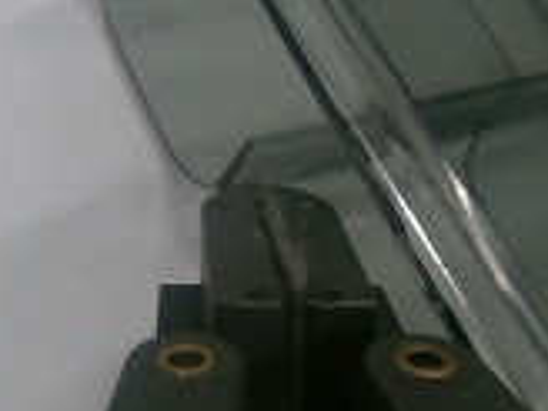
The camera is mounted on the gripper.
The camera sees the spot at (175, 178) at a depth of 14 cm.
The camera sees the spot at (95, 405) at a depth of 11 cm.
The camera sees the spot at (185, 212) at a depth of 13 cm.
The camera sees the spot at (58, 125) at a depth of 13 cm.
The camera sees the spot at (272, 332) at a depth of 8 cm.
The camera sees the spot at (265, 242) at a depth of 9 cm.
